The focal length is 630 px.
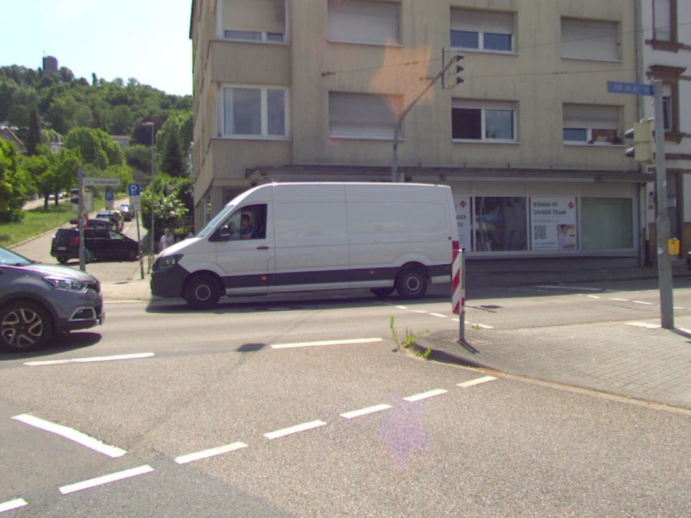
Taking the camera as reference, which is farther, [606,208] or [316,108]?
[606,208]

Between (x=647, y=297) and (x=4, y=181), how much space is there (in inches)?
1412

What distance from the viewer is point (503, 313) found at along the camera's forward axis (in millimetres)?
10852

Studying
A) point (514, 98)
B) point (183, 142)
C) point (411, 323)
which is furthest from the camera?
point (183, 142)

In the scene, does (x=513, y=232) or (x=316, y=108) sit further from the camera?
(x=513, y=232)

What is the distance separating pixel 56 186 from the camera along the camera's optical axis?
2851 inches

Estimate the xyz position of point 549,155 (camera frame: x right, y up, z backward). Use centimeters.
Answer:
(702, 349, -2157)

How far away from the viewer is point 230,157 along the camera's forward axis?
19126mm

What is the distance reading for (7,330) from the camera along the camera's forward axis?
7.74 meters

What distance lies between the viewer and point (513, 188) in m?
20.7

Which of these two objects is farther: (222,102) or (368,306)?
(222,102)

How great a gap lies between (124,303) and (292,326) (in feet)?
22.4

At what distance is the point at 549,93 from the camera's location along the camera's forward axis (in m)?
21.5

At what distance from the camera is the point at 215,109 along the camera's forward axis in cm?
1993

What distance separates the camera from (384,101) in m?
20.1

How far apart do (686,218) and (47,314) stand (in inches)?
904

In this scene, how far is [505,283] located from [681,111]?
11.4 metres

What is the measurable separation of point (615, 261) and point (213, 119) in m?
14.9

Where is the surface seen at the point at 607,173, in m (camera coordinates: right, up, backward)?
(8.58, 2.74, -20.60)

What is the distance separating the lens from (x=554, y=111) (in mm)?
21537

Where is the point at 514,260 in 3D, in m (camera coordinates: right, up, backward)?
(5.74, -0.06, -21.36)

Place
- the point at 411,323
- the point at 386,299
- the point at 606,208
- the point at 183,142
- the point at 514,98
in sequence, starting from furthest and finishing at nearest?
1. the point at 183,142
2. the point at 606,208
3. the point at 514,98
4. the point at 386,299
5. the point at 411,323

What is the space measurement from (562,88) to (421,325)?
50.2 feet
